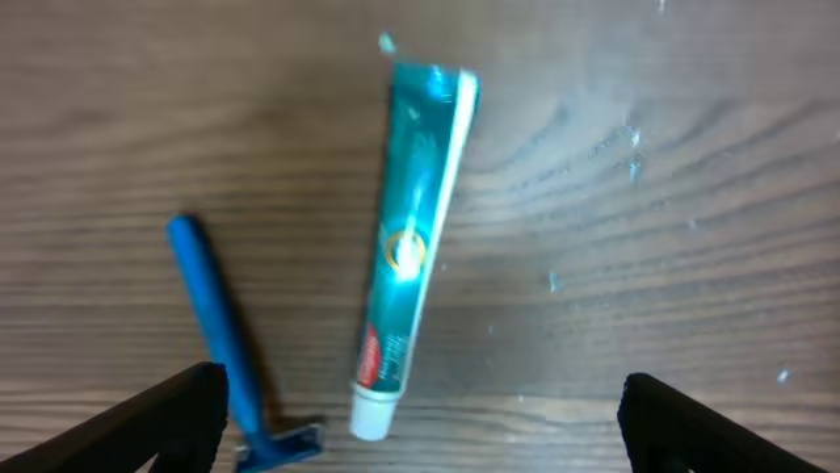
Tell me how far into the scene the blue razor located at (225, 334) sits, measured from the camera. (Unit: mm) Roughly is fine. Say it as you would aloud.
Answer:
one hundred seventy-two millimetres
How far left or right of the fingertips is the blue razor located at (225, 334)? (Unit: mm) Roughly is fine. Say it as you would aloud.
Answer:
left seventy-nine millimetres
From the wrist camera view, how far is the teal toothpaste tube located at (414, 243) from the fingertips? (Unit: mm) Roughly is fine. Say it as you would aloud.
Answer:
seventy-three millimetres
